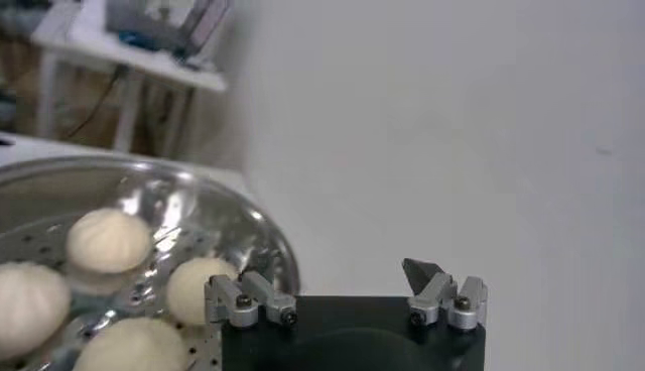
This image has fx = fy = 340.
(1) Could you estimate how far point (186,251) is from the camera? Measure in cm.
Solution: around 40.4 cm
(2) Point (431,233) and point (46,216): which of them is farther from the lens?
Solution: point (431,233)
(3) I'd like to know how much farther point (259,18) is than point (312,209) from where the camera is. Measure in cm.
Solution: around 34.2 cm
